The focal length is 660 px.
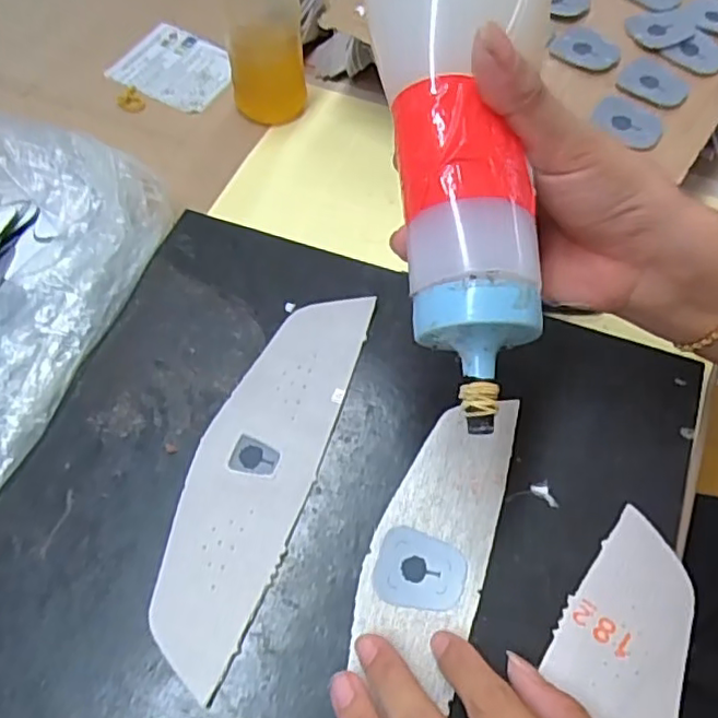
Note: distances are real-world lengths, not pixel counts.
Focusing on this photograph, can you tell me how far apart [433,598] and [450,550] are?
2.3 centimetres

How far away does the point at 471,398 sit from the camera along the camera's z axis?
0.749 feet

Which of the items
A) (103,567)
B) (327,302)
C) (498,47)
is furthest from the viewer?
(327,302)

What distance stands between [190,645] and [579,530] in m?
0.178

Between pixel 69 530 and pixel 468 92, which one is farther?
pixel 69 530

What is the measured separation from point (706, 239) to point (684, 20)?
0.232 meters

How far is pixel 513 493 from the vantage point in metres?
0.309

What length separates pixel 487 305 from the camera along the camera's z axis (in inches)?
8.56

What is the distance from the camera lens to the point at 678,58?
40.2 centimetres

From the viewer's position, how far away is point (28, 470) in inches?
12.43

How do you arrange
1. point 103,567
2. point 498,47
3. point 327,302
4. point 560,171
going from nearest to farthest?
1. point 498,47
2. point 560,171
3. point 103,567
4. point 327,302

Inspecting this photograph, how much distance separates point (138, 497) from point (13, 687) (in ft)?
0.295

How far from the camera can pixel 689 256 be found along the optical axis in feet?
0.860

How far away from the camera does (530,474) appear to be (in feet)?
1.029

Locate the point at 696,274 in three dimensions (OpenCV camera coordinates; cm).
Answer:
(13.5, -3.4, 26.5)

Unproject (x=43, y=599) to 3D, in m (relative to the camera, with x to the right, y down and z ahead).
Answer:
(-0.139, 0.106, 0.287)

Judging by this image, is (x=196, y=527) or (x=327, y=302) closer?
(x=196, y=527)

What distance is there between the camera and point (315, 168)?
44.9 centimetres

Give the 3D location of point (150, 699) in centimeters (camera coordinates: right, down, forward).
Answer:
(-8.6, 14.0, 26.9)

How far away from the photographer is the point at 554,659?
0.900ft

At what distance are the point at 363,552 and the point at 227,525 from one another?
0.208ft

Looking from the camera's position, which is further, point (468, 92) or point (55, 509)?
point (55, 509)

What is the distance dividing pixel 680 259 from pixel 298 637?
0.724ft
